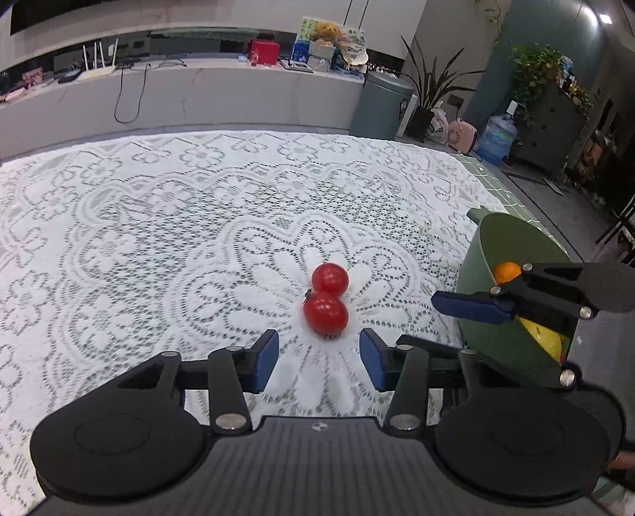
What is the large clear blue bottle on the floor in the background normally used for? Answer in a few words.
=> Holding drinking water
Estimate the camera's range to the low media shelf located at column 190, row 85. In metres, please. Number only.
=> 1.08
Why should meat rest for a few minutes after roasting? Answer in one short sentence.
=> Resting helps the meat keep its juices when it is cut.
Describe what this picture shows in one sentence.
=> A black gripper with blue-tipped fingers faces two small red tomatoes on a white lace tablecloth, with a green container to the right and a room with plants and a long white shelf behind.
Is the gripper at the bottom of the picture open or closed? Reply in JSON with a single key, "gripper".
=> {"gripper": "open"}
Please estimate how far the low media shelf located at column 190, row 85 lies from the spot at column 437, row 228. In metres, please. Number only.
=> 1.30
